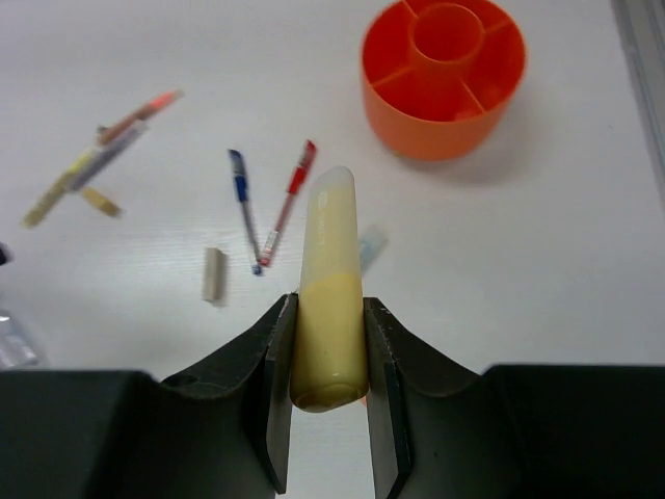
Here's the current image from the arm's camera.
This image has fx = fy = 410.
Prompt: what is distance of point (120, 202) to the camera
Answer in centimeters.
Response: It's about 46.6 centimeters away.

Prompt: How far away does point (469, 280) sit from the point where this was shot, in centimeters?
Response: Depth: 40.7 centimeters.

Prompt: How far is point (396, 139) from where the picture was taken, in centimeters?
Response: Depth: 40.7 centimeters.

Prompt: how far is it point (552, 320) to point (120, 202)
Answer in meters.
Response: The distance is about 0.476 meters.

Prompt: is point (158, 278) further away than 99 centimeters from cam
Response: No.

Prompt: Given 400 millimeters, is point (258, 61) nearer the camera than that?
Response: No.

